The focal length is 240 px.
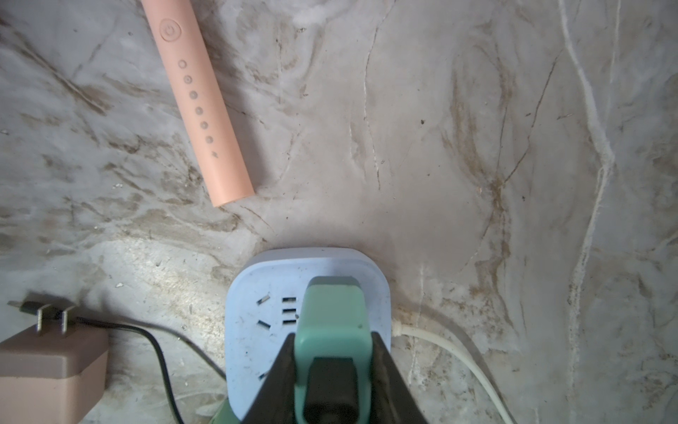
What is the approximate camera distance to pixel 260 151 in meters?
0.155

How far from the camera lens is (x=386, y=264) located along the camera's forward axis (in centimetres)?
17.2

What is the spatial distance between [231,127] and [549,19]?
0.236 meters

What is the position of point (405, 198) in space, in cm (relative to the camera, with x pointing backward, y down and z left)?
(-17.0, -0.9, -5.1)

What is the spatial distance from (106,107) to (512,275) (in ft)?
0.979

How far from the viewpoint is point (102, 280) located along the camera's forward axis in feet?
0.490

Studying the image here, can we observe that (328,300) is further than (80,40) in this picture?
No

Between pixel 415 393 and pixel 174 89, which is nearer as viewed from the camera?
pixel 174 89

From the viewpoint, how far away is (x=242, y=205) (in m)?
0.156

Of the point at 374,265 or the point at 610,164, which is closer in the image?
the point at 374,265

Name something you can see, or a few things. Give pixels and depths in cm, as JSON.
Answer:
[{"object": "pink toothbrush", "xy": [198, 103], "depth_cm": 12.8}, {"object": "green plug", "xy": [329, 294], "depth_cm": 9.9}, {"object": "table", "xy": [440, 147], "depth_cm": 17.0}, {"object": "blue socket block", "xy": [254, 294], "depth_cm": 13.2}]

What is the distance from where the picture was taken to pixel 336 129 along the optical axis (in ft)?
0.524

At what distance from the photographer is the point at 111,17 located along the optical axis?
13.9 centimetres

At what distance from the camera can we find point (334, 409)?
6.1 centimetres

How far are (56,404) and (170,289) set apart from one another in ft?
0.233

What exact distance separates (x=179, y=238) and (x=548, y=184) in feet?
0.887

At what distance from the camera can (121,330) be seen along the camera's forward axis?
0.153m

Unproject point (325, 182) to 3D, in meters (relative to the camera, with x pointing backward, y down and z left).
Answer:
(-0.162, -0.018, 0.006)
